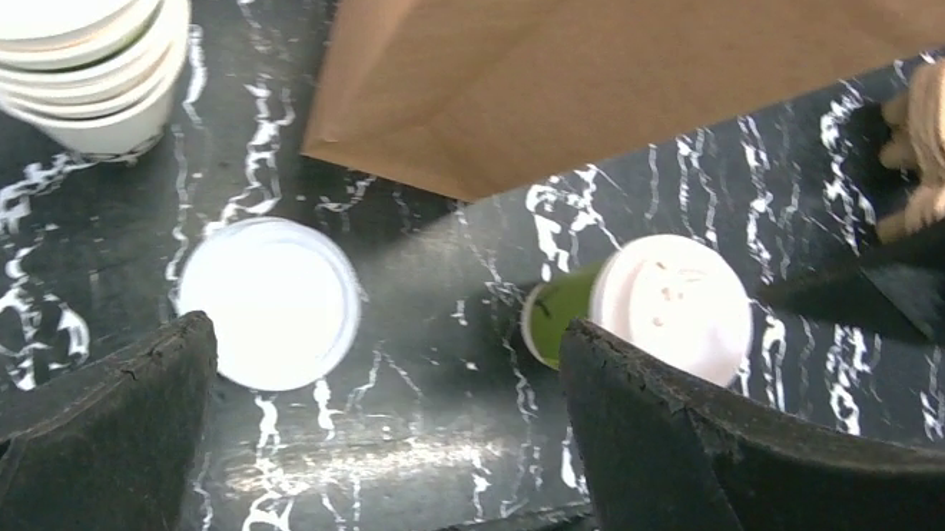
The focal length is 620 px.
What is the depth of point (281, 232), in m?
0.345
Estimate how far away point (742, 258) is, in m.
0.474
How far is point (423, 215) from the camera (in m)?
0.401
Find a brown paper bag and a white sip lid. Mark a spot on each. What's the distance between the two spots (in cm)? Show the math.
Brown paper bag: pixel (556, 35), depth ≈ 20.9 cm
White sip lid: pixel (670, 299), depth ≈ 31.4 cm
Offset in the image plane ≈ 12.9 cm
Depth offset = 31.4 − 20.9 = 10.5 cm
Distance = √(offset in the image plane² + depth offset²) = √(12.9² + 10.5²) = 16.6 cm
